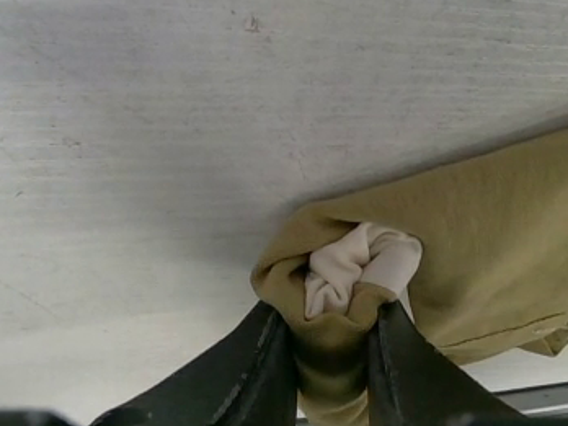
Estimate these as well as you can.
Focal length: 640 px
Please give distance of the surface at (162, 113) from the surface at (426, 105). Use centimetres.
4.5 centimeters.

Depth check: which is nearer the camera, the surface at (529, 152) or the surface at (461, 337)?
The surface at (529, 152).

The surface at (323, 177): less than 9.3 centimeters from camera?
No.

